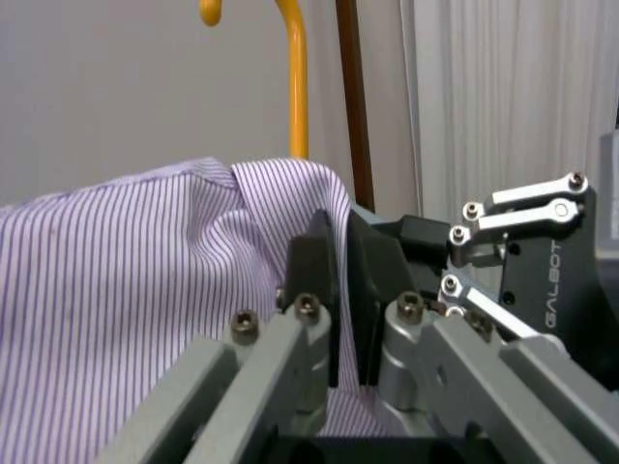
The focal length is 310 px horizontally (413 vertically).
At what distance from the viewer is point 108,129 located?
0.467 meters

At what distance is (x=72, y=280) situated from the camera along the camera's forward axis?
0.120 m

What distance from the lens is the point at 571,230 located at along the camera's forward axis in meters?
0.145

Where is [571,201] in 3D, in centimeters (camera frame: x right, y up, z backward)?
(12.7, 1.2, -14.9)

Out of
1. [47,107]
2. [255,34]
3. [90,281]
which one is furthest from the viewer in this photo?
[255,34]

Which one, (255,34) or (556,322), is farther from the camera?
(255,34)

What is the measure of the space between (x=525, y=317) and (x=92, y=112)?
1.776ft

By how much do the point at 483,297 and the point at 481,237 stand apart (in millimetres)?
26

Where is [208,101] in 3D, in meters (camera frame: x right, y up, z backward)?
(-0.179, 0.182, -0.567)

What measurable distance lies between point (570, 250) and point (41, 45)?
57.5 cm

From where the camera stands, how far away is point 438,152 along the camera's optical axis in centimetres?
94.7

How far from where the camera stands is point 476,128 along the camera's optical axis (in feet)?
2.800

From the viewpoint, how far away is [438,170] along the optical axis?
957 millimetres

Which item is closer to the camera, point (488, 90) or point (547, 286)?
point (547, 286)

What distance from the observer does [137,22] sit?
0.480 m

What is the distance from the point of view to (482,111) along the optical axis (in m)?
0.836

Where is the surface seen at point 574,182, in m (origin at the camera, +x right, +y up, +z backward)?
(0.129, 0.019, -0.148)

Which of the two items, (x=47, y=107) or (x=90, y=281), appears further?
(x=47, y=107)

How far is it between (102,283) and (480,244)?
0.180 meters

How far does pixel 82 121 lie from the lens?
1.459 feet

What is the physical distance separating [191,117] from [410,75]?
72.0 cm

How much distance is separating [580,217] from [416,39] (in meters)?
0.918

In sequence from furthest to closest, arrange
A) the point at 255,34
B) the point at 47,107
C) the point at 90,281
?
the point at 255,34, the point at 47,107, the point at 90,281
